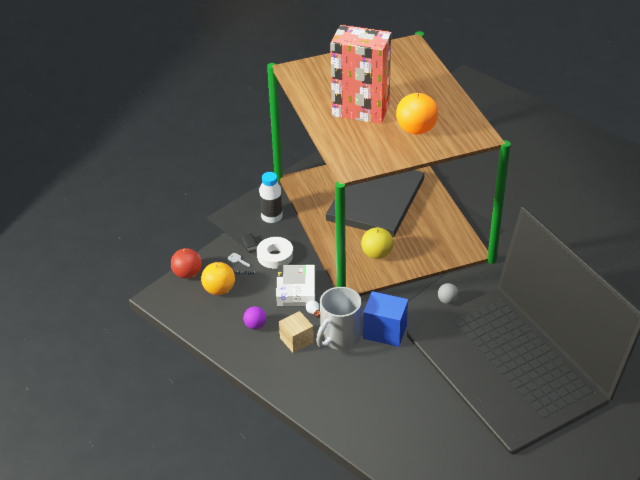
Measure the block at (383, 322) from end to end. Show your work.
True size: about 9.0 cm
Opposite edges: (379, 342), (390, 295)
Apparent size = sqrt((390 - 379)^2 + (342 - 295)^2) = 48 px
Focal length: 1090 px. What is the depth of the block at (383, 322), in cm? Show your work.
Distance = focal length * true size / apparent size = 1090 * 9.0 / 48 = 204.4 cm
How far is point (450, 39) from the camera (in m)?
3.98
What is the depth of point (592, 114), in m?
3.63
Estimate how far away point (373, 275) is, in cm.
214.1
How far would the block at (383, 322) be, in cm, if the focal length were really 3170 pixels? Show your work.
Distance = focal length * true size / apparent size = 3170 * 9.0 / 48 = 594.4 cm
